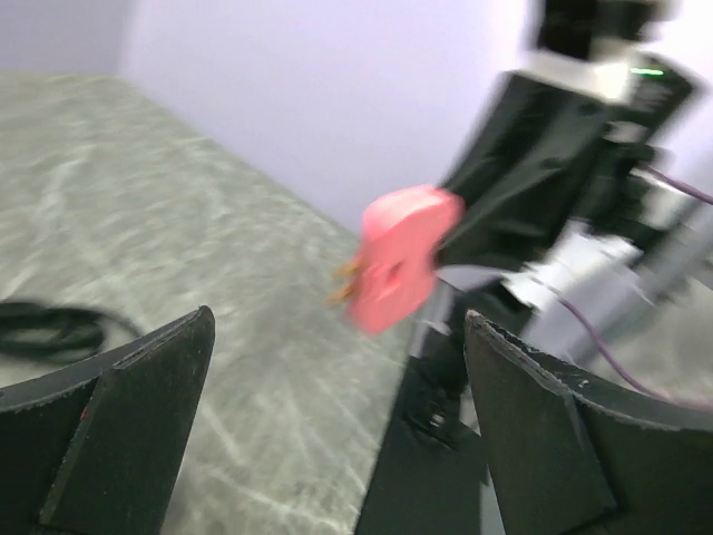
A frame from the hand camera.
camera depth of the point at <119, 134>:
64.6cm
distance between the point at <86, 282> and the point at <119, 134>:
33.9cm
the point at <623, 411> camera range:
6.9cm
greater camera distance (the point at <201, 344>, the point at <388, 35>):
the point at <388, 35>
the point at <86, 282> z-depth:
40.4cm
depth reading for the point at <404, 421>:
46.9cm
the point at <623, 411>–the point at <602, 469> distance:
1.0cm
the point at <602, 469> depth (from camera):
6.6cm
